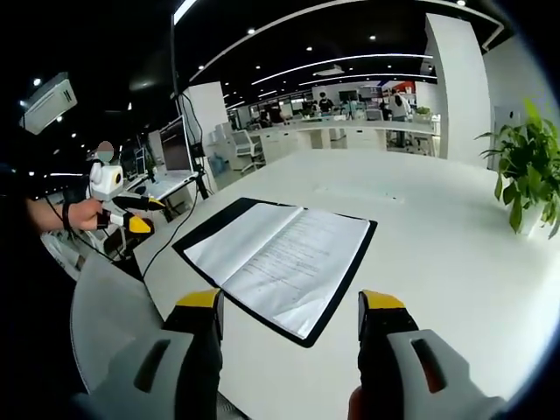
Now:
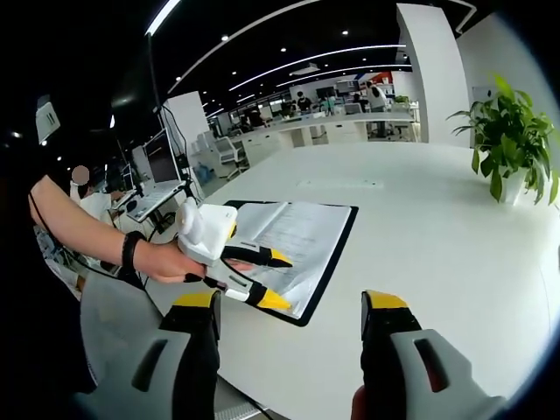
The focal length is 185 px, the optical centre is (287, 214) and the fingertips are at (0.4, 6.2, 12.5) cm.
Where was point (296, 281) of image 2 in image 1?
[305, 297]
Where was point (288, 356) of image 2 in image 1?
[289, 375]
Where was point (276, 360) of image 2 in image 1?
[276, 377]
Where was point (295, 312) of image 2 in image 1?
[301, 332]
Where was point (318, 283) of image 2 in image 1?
[329, 301]
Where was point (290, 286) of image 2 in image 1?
[298, 302]
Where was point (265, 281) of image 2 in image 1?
[272, 292]
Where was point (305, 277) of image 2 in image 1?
[316, 294]
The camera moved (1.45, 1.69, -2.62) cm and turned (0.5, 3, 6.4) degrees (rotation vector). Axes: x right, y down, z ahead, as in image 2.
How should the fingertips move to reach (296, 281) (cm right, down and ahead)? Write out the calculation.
Same point in image 1: (305, 297)
Lens distortion: too large to triangulate
Estimated depth: about 28.8 cm
Right of the camera: about 1.4 cm
Down from the camera: about 11.0 cm
Offset = (right, down, depth) - fingertips = (1.4, 11.0, 28.8) - (0.4, 6.2, 12.5) = (1.0, 4.8, 16.3) cm
Would the fingertips close on that exact spot? no
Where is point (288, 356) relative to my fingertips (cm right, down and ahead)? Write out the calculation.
Same point in image 1: (289, 375)
Lens distortion: too large to triangulate
Estimated depth: about 19.2 cm
Right of the camera: about 0.1 cm
Down from the camera: about 18.9 cm
Offset = (right, down, depth) - fingertips = (0.1, 18.9, 19.2) - (0.4, 6.2, 12.5) = (-0.3, 12.7, 6.7) cm
Would the fingertips close on that exact spot? no
